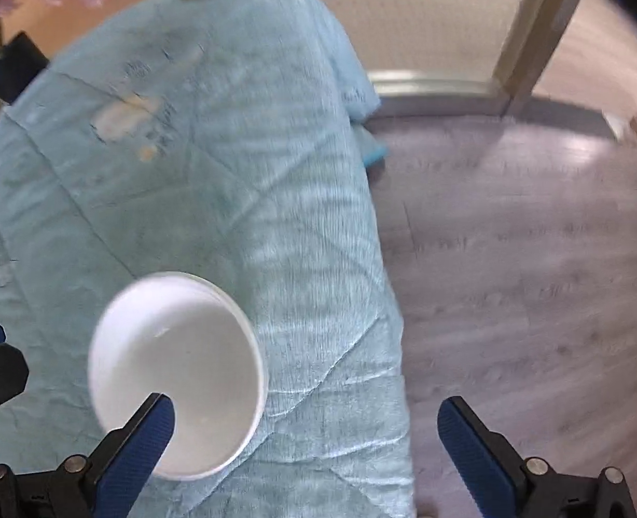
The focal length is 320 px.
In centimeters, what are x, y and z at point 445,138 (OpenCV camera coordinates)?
(32.0, -31.3, 72.3)

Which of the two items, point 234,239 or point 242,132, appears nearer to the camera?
point 234,239

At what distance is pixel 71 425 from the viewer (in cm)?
16.1

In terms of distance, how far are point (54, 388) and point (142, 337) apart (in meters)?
0.135

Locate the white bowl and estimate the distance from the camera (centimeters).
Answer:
(176, 375), 14.2 centimeters

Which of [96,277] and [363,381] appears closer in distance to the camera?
[363,381]

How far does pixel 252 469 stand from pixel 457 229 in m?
0.636

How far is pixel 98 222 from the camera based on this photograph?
0.204m

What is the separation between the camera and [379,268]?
0.602ft

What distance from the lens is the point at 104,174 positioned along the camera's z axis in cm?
22.0

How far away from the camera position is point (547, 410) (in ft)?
1.716

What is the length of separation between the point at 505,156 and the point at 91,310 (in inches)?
35.17

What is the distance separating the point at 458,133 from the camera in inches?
28.65

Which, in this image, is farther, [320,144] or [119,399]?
[320,144]

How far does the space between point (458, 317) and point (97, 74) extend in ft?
2.409

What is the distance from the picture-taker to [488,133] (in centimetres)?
72.8

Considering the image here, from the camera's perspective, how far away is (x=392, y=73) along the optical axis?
0.694 meters

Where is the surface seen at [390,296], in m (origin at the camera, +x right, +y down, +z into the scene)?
(0.043, 0.022, 0.187)
